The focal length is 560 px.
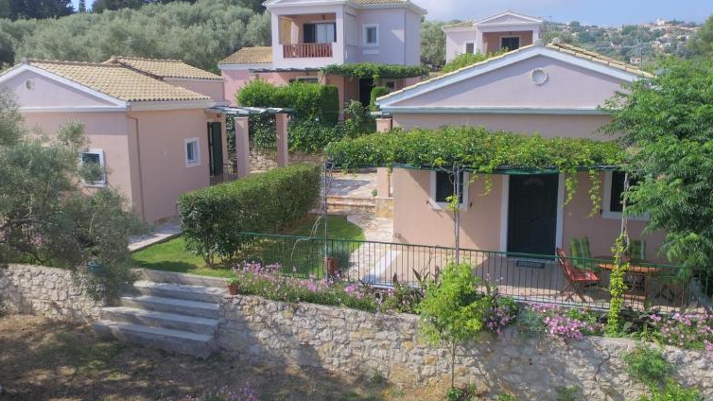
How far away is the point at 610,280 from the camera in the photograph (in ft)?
33.9

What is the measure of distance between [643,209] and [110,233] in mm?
9095

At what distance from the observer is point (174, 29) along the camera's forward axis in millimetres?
43404

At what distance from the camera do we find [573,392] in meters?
9.78

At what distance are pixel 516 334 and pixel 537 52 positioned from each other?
6.25 metres

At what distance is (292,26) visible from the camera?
34488 mm

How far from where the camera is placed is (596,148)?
10996 mm

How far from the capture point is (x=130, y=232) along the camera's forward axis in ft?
33.9

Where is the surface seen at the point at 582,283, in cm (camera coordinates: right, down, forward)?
(421, 153, 1051)

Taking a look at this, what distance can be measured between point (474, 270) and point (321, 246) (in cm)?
351

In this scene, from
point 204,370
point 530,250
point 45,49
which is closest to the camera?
point 204,370

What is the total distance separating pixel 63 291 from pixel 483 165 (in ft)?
32.9

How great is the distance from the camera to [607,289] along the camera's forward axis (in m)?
11.1

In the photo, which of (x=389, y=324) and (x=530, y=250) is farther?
(x=530, y=250)

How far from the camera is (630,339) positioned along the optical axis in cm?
947

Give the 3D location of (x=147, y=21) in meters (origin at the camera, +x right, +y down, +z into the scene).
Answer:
(-17.87, -15.30, 47.29)

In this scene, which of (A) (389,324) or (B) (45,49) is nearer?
(A) (389,324)

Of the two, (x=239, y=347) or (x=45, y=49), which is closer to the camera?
(x=239, y=347)

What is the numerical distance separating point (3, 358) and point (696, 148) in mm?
13628

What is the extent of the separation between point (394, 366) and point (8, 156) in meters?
7.60

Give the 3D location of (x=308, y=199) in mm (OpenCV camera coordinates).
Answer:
(-1569, -52, 18467)

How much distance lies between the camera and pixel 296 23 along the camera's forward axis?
34420 millimetres

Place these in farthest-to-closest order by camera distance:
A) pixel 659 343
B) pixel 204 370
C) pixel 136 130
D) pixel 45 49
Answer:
pixel 45 49
pixel 136 130
pixel 204 370
pixel 659 343
